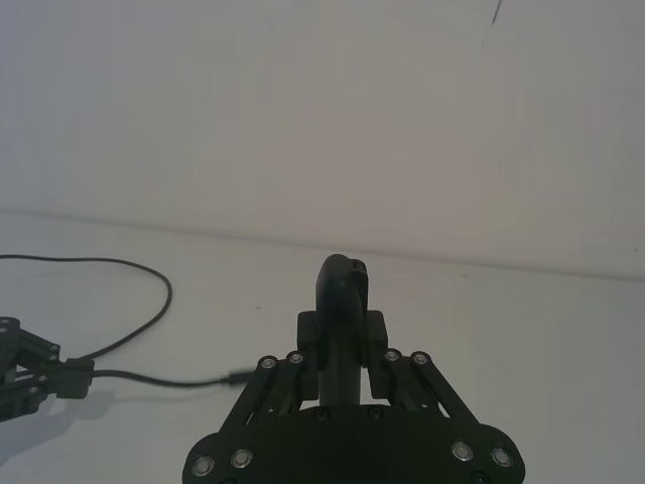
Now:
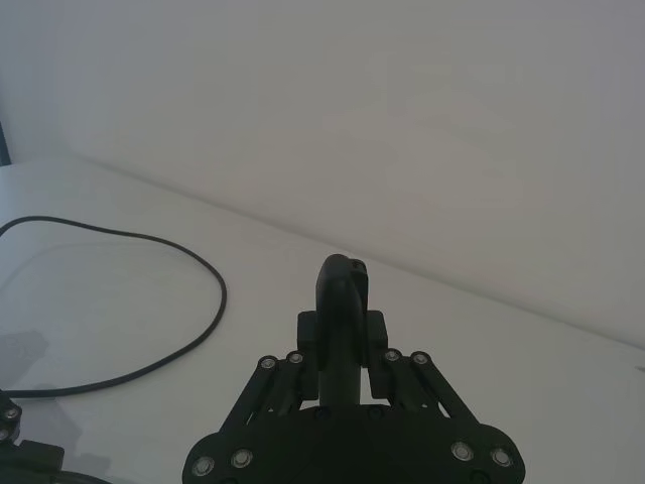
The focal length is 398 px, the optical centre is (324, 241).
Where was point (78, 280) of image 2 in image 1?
[47, 297]
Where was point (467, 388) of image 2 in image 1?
hidden
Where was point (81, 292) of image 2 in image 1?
[53, 304]
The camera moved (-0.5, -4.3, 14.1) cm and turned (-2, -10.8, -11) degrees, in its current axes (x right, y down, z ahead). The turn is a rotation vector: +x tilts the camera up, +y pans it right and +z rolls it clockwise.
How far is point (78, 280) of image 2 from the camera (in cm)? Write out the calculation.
Same point in image 1: (47, 297)
Lens distortion: small
Without the rotation = (47, 297) rotated by (2, 10.8, 11) degrees = (143, 236)
Shift in x = 143 − 78 = 65 px
Pixels from centre = 143 − 324 = -181 px
Depth = (focal length × move right − pixels from centre × move ahead) / shift = (398 × (-0.5) − (-181) × 14.1) / 65 = (-199 − (-2552.1)) / 65 = 2353.1 / 65 = 36.2 cm
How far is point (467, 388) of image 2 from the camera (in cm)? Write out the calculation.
Same point in image 1: hidden, so can't triangulate
Estimated depth ≈ 31.5 cm
